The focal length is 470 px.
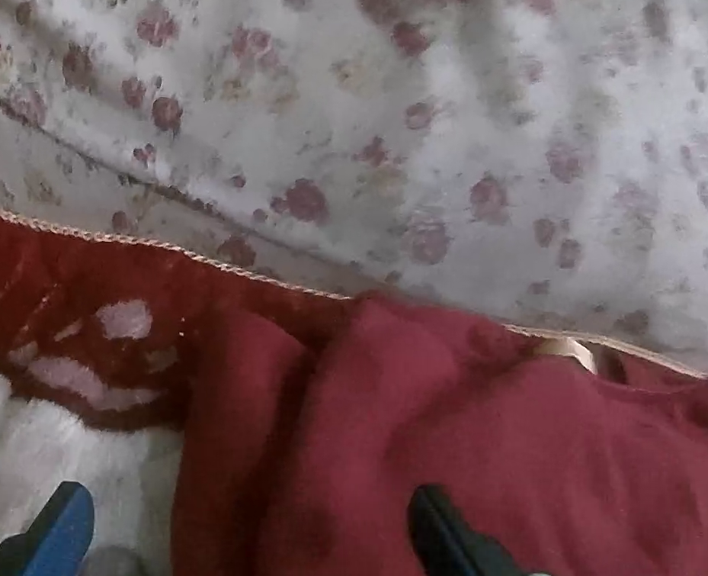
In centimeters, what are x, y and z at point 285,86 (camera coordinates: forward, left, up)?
(25.0, 3.4, 11.6)

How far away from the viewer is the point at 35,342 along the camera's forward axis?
0.195 meters

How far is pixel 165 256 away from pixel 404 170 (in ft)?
0.493

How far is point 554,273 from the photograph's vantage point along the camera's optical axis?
0.968 feet

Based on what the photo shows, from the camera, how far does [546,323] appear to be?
31.1cm

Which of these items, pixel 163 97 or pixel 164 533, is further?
pixel 163 97

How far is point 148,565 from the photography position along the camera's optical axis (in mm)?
128

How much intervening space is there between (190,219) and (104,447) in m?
0.154

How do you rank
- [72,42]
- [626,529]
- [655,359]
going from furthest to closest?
[655,359] → [72,42] → [626,529]

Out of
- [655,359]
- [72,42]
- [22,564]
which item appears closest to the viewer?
[22,564]

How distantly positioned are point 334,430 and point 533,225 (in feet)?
0.657

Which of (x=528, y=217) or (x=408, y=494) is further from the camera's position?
(x=528, y=217)

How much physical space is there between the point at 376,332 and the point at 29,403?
14.5 cm

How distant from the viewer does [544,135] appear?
0.269 meters

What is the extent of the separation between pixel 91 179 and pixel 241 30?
13.0cm

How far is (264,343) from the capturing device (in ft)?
0.571

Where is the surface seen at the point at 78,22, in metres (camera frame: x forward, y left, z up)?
(0.224, 0.158, 0.178)

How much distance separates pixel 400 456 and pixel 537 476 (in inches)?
2.49

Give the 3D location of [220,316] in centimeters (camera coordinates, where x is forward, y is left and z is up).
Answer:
(18.2, 5.3, -1.1)

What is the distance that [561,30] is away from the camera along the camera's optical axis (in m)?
0.255

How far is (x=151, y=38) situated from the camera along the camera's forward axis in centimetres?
23.6

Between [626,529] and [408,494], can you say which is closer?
[408,494]

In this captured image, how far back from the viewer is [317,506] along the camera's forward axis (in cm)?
12.9
